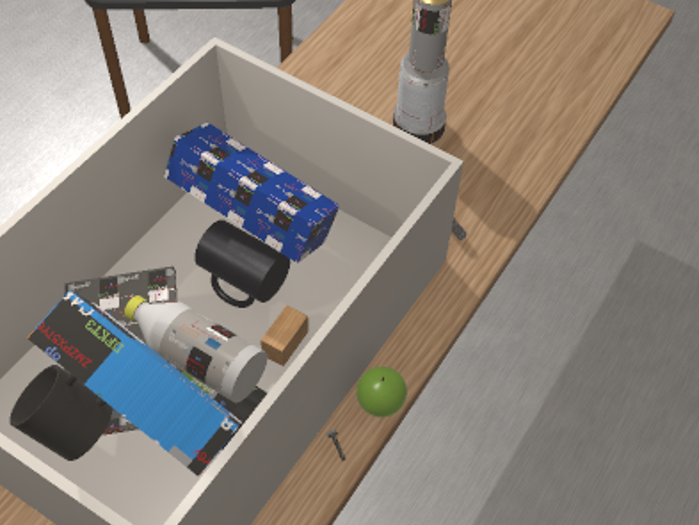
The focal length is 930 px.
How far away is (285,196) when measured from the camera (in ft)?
4.065

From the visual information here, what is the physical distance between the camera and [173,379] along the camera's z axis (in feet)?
2.943

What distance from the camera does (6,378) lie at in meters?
1.239

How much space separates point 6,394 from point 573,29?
3.676 feet

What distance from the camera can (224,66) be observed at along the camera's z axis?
4.334 feet

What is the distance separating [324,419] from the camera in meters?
1.197

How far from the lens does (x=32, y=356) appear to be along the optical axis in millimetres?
1258

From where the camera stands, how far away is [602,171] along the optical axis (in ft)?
7.491

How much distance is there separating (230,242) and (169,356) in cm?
21.1

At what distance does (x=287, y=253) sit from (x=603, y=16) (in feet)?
2.703

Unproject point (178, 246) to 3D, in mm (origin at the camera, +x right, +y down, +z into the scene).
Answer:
(-248, -23, 1366)

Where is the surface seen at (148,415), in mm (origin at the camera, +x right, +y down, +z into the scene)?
(-190, 145, 890)

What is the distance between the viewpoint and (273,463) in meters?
1.091

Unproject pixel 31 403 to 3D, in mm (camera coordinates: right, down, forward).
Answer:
(-365, 161, 1086)

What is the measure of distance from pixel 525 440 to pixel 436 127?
0.731 m

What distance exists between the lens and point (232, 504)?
103.0 centimetres
